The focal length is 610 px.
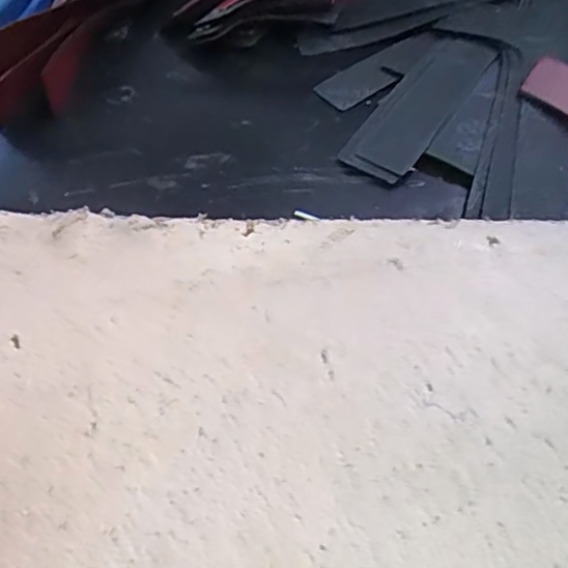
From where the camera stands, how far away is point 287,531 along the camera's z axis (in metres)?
0.147

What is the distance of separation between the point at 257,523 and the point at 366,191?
154 millimetres

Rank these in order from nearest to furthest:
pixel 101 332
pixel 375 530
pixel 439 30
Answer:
1. pixel 375 530
2. pixel 101 332
3. pixel 439 30

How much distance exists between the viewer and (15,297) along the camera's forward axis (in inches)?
7.80

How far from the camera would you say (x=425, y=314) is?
18.6 centimetres

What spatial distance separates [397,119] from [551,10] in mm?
121

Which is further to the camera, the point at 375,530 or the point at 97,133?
the point at 97,133

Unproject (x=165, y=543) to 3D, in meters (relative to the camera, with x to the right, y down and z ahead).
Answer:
(-0.029, 0.063, 0.147)

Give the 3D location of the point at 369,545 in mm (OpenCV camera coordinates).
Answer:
(20, 62, 144)

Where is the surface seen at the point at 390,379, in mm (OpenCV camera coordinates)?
(30, 27, 173)

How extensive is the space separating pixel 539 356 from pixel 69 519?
13.5 centimetres

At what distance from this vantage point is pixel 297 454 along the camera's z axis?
159 millimetres

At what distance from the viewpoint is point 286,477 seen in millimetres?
155

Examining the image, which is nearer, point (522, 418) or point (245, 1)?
point (522, 418)

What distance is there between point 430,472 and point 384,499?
0.047 feet

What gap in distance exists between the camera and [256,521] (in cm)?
14.9

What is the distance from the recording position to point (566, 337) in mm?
179

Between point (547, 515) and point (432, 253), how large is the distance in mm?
88

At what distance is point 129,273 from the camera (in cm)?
20.1

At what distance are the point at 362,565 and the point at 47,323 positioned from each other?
0.117 m

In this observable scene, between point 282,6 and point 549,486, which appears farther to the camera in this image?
point 282,6

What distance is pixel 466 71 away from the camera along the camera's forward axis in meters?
0.295

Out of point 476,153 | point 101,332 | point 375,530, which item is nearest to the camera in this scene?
point 375,530
